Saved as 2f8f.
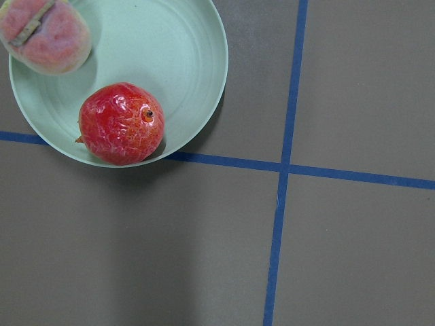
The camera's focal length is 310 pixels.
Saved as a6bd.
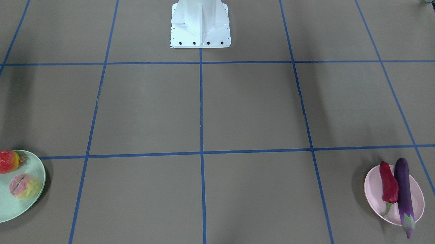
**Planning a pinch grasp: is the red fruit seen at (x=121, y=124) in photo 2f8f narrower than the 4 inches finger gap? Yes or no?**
yes

